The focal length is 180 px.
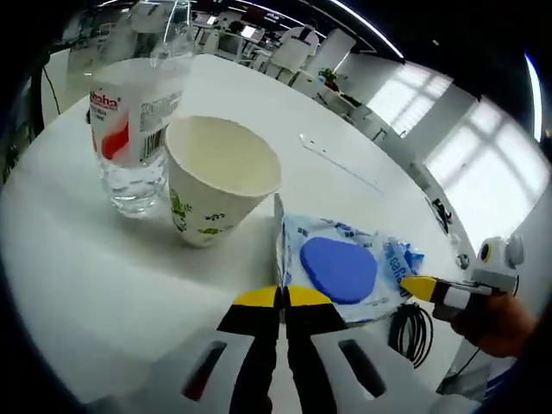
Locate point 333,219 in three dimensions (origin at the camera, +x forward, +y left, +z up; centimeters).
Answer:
(25.1, -7.3, -1.9)

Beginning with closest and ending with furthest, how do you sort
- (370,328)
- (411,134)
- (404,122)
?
(370,328)
(411,134)
(404,122)

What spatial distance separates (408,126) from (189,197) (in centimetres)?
380.5

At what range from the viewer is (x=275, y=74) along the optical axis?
211.2 cm

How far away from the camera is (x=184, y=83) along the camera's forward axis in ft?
0.24

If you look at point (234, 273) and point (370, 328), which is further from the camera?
point (370, 328)

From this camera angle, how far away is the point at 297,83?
2.41 meters

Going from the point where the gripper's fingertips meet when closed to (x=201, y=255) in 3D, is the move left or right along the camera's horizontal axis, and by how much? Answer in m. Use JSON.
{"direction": "left", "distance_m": 0.061}

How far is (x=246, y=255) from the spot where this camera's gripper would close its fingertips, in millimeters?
41

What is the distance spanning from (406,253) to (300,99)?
2.195 ft

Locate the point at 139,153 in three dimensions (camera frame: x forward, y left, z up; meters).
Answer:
(0.071, 0.075, 0.028)

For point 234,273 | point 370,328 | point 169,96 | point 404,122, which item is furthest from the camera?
point 404,122

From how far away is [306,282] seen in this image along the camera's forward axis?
158mm

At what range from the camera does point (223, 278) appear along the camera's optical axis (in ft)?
0.43

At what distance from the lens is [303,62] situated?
196.7cm

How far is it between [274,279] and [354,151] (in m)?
0.53

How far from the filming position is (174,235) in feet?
0.42

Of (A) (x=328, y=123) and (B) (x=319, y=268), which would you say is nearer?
(B) (x=319, y=268)

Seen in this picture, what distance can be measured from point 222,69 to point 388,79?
488.3 cm

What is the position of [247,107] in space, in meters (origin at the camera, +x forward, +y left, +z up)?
(0.348, 0.073, 0.212)

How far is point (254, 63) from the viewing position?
2.06 meters

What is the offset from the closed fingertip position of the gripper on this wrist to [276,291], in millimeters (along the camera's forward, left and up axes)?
(-24, 1, 0)

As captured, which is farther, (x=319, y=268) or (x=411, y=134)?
(x=411, y=134)

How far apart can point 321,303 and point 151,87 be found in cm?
13.2

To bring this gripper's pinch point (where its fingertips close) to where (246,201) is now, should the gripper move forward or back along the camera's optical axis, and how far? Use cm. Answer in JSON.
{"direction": "back", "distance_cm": 3.6}

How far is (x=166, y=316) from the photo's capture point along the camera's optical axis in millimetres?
88

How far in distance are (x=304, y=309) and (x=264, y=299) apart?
0.02 m
